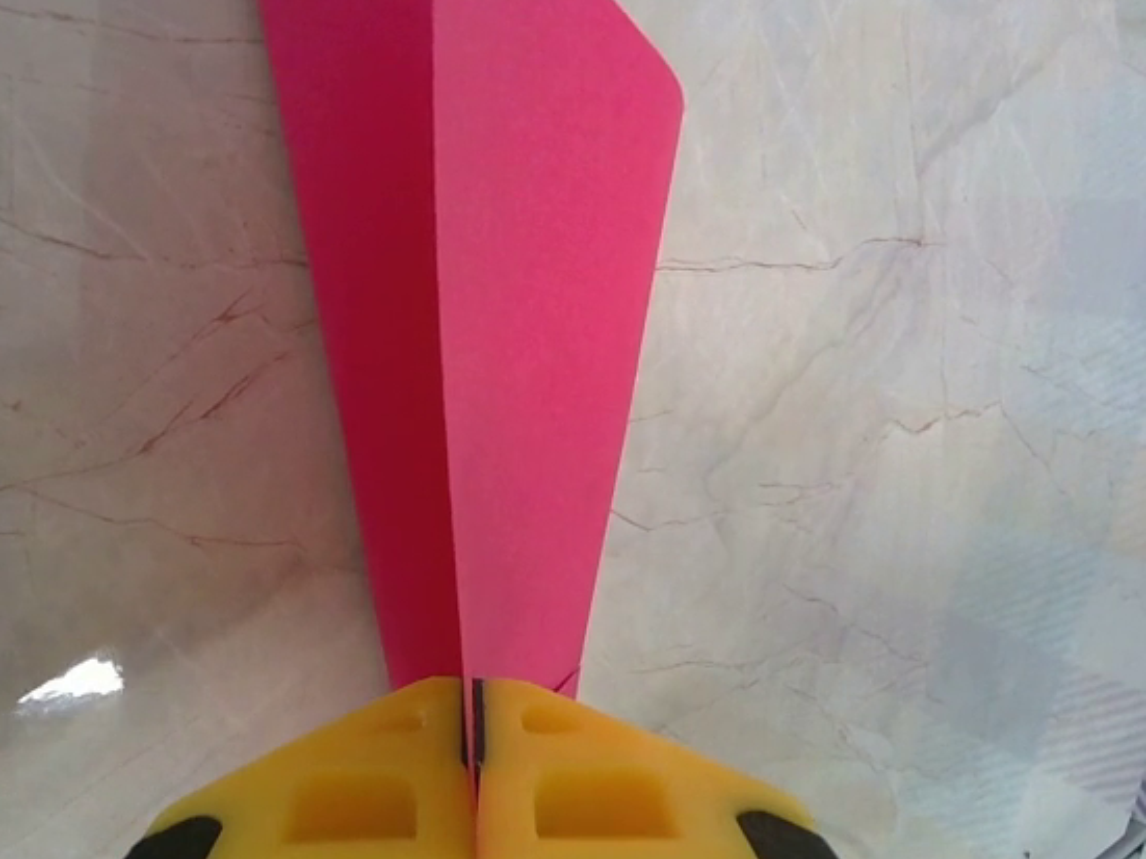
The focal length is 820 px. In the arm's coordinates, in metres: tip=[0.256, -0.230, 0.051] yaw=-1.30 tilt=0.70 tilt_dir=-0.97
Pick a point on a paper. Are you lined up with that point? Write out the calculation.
Paper: at (487, 102)
Where the gripper would land if lowered straight down: (325, 613)
Error right in the picture ≈ 0.027 m
Error up in the picture ≈ 0.071 m
Picture right, in the arm's axes = (cos(yaw), sin(yaw)) = (cos(-1.30), sin(-1.30)) = (0.267, -0.964)
Picture up, in the arm's axes = (-sin(yaw), cos(yaw)) = (0.964, 0.267)
Move = error right * picture right + error up * picture up = 0.027 * (0.267, -0.964) + 0.071 * (0.964, 0.267) = (0.076, -0.007) m
Goal = tip + move = (0.256, -0.230) + (0.076, -0.007) = (0.332, -0.237) m
Length of the move = sqrt(0.076^2 + (-0.007)^2) = 0.076 m
Lined up (within 0.02 m)? 0.076 >= 0.02, so no
